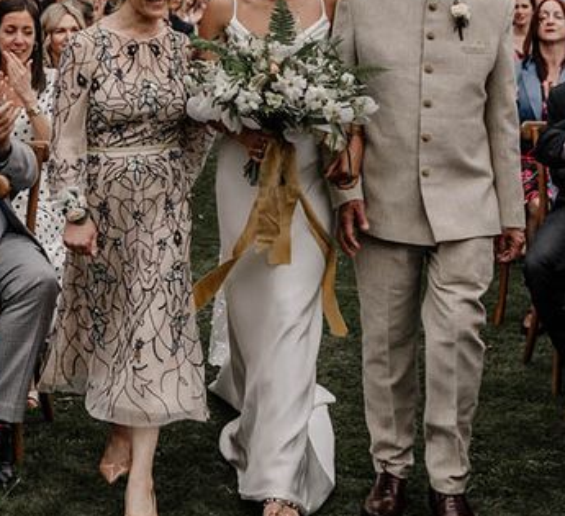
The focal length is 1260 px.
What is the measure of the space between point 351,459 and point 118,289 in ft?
4.37

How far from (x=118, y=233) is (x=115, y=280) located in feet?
0.64

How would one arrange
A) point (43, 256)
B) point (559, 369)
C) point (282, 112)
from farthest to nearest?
point (559, 369)
point (43, 256)
point (282, 112)

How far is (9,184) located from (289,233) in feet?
3.54

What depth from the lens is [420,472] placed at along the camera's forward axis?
18.1ft

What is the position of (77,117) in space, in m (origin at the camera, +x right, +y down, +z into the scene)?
(-0.82, -0.56, 5.01)

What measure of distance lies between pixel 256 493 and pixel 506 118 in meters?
1.74

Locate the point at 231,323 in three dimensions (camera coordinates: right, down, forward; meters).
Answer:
(-0.21, 0.27, 5.24)

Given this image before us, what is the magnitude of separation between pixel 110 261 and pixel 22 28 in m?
1.92

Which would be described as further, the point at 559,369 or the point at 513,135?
the point at 559,369

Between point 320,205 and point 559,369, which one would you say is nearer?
point 320,205

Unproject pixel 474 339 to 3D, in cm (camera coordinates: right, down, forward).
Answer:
(73, 31, 485)

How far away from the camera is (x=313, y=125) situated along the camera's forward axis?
15.1 feet

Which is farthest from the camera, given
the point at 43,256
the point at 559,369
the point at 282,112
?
the point at 559,369

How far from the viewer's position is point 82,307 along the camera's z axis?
5.30 m

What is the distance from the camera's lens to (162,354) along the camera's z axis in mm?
5080

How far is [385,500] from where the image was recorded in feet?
16.3

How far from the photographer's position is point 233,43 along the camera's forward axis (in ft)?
15.6

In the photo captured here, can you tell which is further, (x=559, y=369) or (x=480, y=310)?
(x=559, y=369)

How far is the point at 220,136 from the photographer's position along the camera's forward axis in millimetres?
5328

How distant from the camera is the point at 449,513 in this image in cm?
482

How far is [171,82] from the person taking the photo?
16.5ft

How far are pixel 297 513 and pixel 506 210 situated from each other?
140 cm
